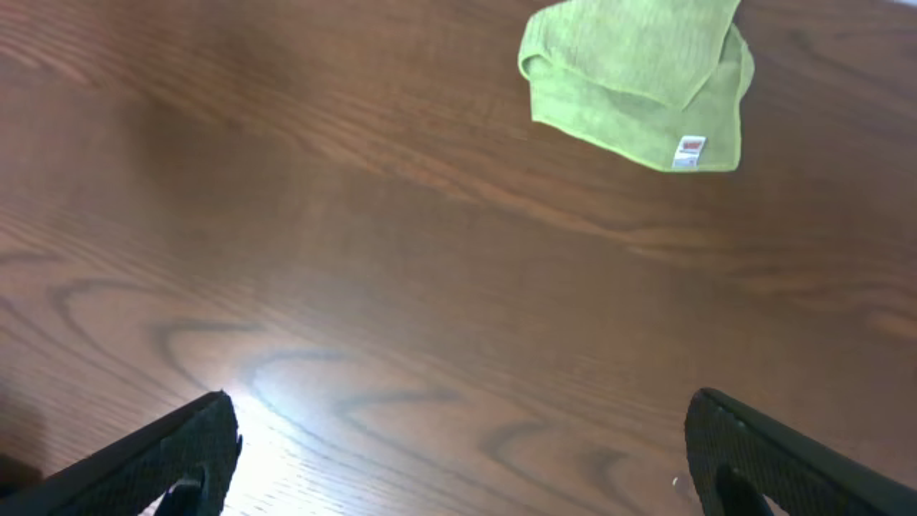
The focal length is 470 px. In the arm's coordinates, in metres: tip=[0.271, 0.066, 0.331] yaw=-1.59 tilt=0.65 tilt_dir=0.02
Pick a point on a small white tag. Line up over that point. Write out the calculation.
Small white tag: at (689, 149)
Where the gripper would land: (465, 374)
Offset right in the picture ≈ 0.217 m
Offset up in the picture ≈ 0.214 m
Picture right, in the arm's axes = (cos(yaw), sin(yaw)) = (cos(-1.59), sin(-1.59)) = (-0.019, -1.000)
Picture up, in the arm's axes = (-sin(yaw), cos(yaw)) = (1.000, -0.019)
Move = offset right × picture right + offset up × picture up = 0.217 × (-0.019, -1.000) + 0.214 × (1.000, -0.019) = (0.210, -0.221) m
New position = tip + move = (0.271, 0.066) + (0.210, -0.221) = (0.481, -0.155) m
Distance to move = √(0.210² + (-0.221)²) = 0.305 m
Lined up to begin with (within 0.02 m)? 0.305 ≥ 0.02, so no
